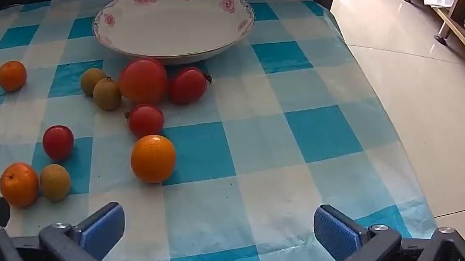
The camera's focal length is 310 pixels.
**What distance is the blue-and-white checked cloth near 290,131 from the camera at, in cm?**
about 25.8 centimeters

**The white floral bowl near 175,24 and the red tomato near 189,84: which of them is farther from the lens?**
the white floral bowl

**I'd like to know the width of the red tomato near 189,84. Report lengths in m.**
about 0.030 meters

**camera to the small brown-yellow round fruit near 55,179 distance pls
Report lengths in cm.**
about 19.7 centimeters

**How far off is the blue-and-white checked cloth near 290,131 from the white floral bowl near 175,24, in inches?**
about 7.9 inches

